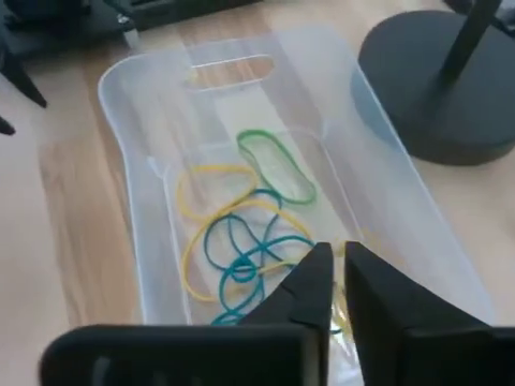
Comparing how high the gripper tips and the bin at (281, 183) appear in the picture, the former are lower.
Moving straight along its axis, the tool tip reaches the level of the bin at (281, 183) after 14 cm.
